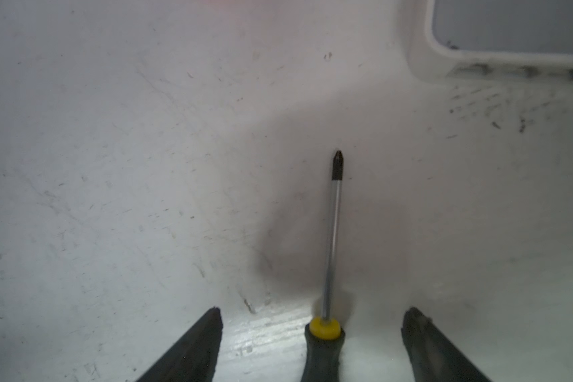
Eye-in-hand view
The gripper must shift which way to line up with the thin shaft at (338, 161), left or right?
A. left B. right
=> B
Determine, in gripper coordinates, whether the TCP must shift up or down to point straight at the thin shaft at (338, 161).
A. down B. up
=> B
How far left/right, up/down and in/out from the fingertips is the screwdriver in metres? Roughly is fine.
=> Right 0.01 metres, down 0.01 metres, forward 0.00 metres.
